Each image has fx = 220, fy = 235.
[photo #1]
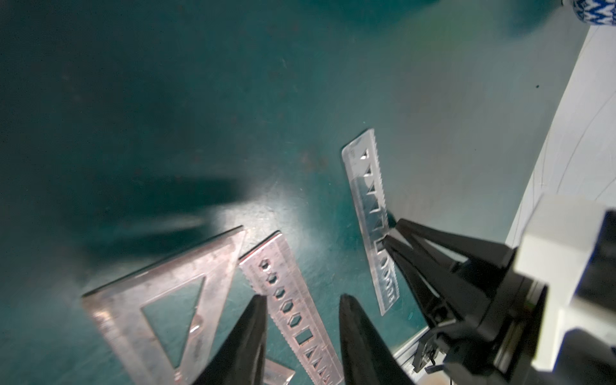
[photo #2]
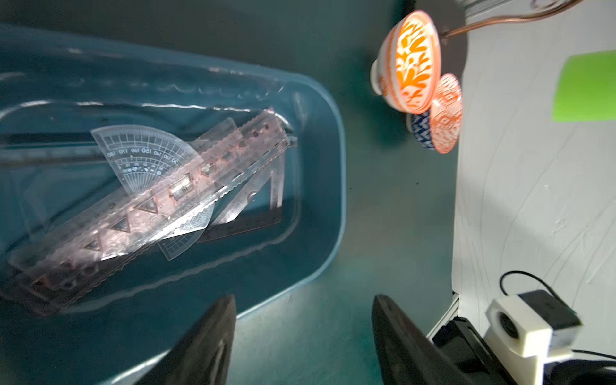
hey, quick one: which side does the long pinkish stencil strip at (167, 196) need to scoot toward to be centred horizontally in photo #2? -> right
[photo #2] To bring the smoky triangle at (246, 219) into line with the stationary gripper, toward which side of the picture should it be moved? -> right
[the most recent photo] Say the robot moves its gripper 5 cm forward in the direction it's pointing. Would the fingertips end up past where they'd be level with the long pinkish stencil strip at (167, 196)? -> no
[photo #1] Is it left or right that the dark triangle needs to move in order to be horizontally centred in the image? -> right
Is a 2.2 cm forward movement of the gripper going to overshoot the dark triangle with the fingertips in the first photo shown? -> yes
